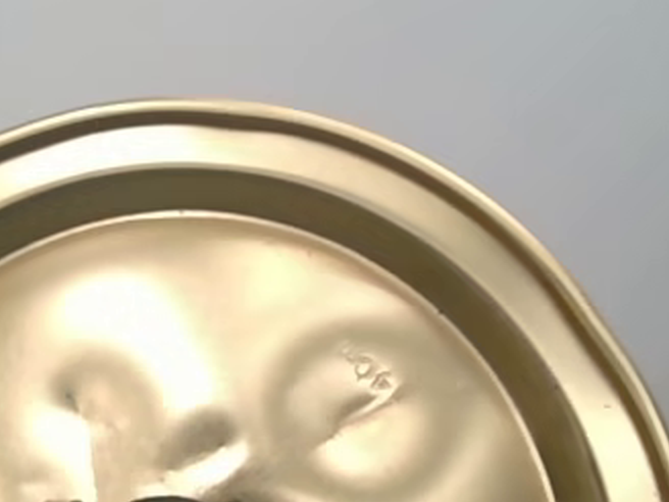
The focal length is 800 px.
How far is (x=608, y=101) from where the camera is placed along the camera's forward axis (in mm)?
276

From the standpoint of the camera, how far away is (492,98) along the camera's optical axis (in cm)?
27.6

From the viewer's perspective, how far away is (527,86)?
0.28 m

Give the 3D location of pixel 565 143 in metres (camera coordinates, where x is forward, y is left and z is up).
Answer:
(0.271, -0.074, 0.034)

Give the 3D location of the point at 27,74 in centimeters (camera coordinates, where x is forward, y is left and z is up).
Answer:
(27.8, 10.9, 6.3)

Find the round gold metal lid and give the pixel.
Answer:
(392, 441)

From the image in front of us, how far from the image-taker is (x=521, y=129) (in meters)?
0.27

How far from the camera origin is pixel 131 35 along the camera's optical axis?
0.926ft

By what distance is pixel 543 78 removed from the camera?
0.28m

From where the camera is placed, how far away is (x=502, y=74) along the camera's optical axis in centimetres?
27.9

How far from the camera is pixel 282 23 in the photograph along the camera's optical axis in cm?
28.4
